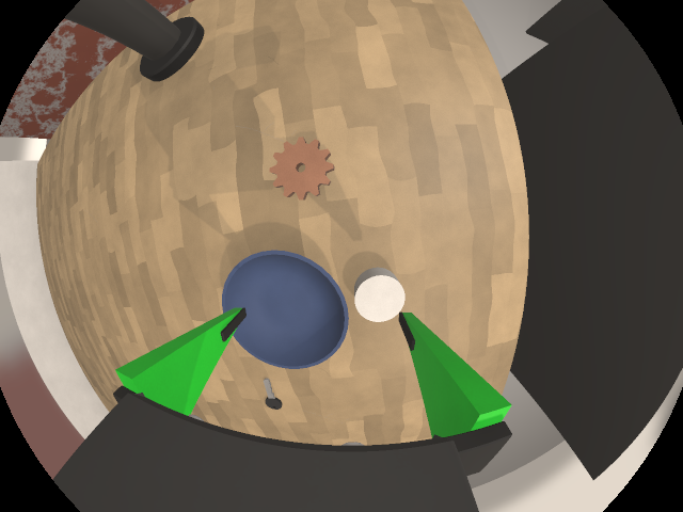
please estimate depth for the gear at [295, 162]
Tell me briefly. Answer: Estimated at 159 mm.
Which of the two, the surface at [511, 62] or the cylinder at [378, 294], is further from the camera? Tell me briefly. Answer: The surface at [511, 62] sits farther back.
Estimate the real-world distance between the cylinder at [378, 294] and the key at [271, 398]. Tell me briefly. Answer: approx 179 mm
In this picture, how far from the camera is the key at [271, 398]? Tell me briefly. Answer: Somewhere near 216 mm.
